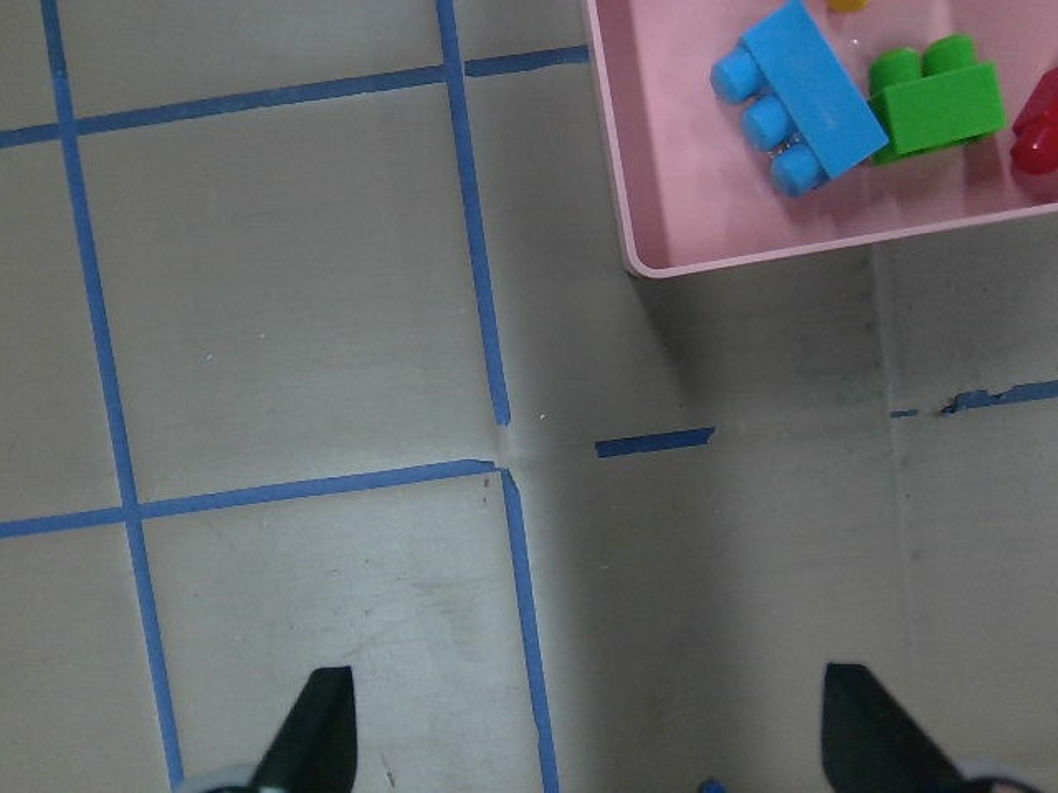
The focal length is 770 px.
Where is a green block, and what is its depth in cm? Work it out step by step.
Pixel: (938, 99)
Edges: (873, 110), (997, 80)
Size in pixels = √((997 − 873)² + (110 − 80)²) = 128 px
Actual size ≈ 6.8 cm
Depth = focal length × actual size / size in pixels = 770 × 6.8 / 128 = 40.9 cm
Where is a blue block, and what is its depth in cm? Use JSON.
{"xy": [784, 61], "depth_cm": 42.7}
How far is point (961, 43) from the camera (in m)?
0.432
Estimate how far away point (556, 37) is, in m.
0.460
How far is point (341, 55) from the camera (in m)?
0.463
